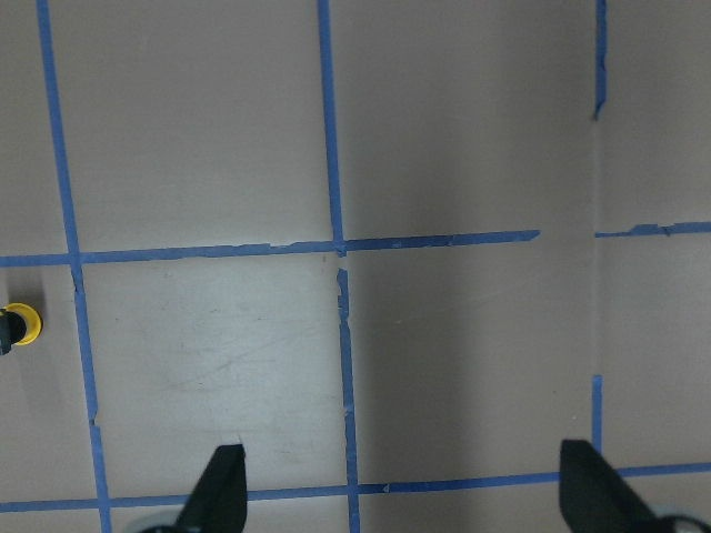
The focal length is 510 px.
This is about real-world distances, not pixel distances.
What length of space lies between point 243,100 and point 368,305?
0.212 metres

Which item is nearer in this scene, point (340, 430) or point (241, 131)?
point (241, 131)

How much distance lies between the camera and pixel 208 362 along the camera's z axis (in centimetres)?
47.7

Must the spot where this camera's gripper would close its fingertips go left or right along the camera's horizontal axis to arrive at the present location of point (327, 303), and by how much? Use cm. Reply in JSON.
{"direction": "left", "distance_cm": 4.2}

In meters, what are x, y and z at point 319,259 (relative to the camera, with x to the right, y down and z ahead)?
(-0.037, -0.006, 0.466)

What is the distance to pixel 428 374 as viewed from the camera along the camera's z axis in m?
0.485

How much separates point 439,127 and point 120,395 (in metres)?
0.382

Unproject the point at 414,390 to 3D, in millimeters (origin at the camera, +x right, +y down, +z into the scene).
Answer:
(52, 118, 487)

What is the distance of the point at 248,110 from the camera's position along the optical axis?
1.462 feet

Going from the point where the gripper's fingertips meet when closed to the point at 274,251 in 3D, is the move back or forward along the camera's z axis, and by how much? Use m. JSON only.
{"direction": "forward", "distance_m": 0.303}

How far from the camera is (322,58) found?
44.2 cm

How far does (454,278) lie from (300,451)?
22.1 centimetres

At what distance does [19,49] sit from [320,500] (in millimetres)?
486

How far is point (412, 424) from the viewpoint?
1.614ft

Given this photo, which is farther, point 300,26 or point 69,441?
point 69,441

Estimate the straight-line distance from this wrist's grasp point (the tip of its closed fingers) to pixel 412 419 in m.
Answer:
0.345

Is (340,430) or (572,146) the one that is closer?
(572,146)

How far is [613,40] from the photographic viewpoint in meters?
0.448

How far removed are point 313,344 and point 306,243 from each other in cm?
9.5

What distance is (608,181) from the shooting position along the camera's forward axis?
1.526 feet

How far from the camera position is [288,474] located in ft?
1.624

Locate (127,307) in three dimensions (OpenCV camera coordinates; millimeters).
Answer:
(-212, 38, 467)

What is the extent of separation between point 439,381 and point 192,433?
0.782ft

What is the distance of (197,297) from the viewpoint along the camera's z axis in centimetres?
46.7

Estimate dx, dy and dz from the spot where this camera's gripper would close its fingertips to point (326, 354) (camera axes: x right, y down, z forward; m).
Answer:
(-0.044, 0.025, 0.319)
